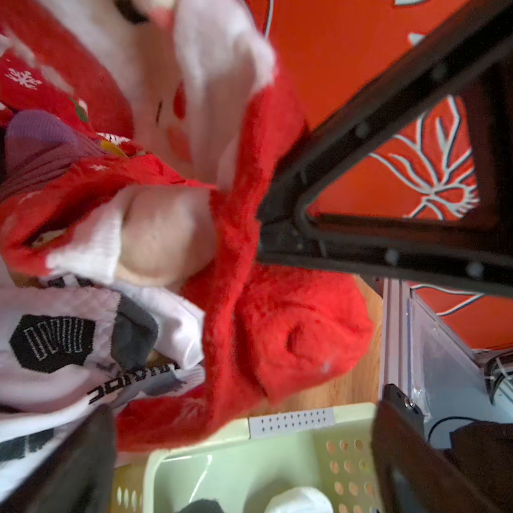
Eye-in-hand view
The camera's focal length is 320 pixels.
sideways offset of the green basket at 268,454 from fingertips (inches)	right: 1.0
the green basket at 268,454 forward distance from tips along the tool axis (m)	0.103
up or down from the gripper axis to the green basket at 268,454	down
